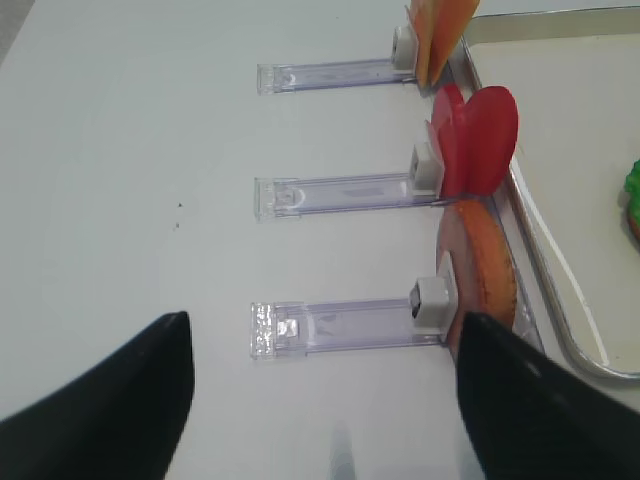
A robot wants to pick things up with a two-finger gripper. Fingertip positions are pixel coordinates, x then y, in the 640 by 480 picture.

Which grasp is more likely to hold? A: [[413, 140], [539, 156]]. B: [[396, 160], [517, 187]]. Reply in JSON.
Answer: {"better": "A", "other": "slips"}

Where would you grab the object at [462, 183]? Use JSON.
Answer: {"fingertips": [[422, 130], [527, 151]]}

